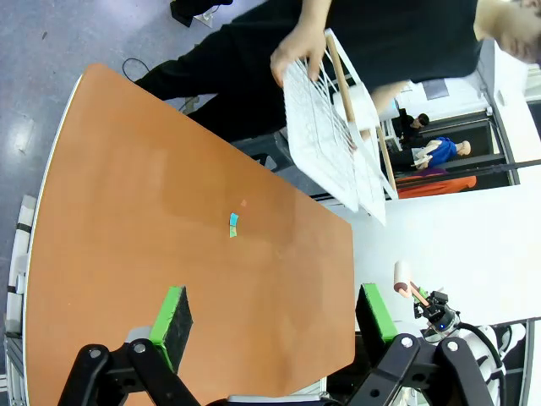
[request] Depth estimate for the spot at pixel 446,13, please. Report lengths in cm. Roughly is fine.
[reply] That's 49 centimeters.
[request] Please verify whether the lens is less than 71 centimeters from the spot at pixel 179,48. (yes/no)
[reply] No
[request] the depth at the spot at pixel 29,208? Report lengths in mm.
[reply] It's 911 millimeters away.
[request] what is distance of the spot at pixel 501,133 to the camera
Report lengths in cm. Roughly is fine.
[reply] It's 257 centimeters away.
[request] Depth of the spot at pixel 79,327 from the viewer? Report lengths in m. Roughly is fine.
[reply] The spot at pixel 79,327 sits about 0.32 meters away.
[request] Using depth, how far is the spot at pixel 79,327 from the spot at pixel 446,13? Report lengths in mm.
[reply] I get 868 millimeters.
